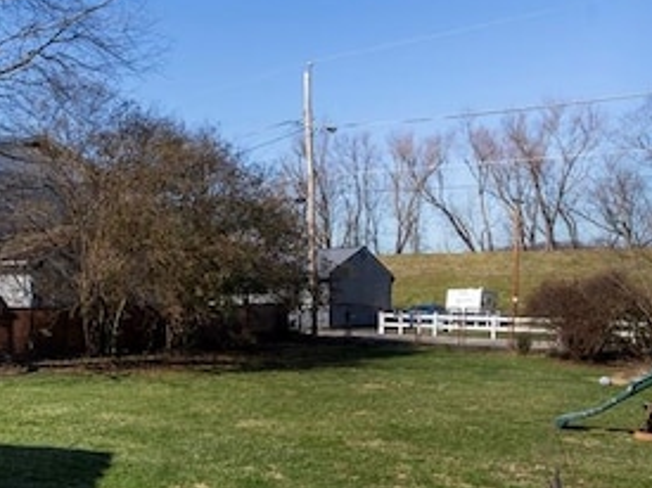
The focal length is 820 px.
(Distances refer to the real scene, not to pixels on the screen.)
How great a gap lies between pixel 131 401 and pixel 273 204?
8.34m

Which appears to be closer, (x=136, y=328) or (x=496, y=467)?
(x=496, y=467)

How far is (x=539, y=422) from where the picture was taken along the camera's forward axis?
10.5 meters

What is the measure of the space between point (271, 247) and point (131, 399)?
8.00 metres

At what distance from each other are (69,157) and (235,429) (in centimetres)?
918

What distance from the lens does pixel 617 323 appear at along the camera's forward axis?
1995 centimetres

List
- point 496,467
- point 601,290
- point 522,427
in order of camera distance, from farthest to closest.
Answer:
point 601,290 > point 522,427 > point 496,467

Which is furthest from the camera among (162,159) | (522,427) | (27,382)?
(162,159)

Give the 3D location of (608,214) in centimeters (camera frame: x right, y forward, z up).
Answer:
(1504, 4864, 142)

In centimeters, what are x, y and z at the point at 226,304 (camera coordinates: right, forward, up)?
(-228, 1857, -138)

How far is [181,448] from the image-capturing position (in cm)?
789

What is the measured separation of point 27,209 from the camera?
1645 cm

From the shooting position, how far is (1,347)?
17281mm

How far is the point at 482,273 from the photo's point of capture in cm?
4647

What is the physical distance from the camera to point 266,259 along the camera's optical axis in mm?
19091

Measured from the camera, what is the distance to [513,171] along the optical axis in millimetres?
57199

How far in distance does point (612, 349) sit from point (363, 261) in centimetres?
2224

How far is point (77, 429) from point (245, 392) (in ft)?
15.6

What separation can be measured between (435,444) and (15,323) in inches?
470

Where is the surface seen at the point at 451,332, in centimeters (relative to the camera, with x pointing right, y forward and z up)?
(444, 3102, -331)

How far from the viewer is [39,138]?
16677 mm

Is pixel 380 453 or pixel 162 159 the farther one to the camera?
pixel 162 159

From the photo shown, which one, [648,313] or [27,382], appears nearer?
[27,382]
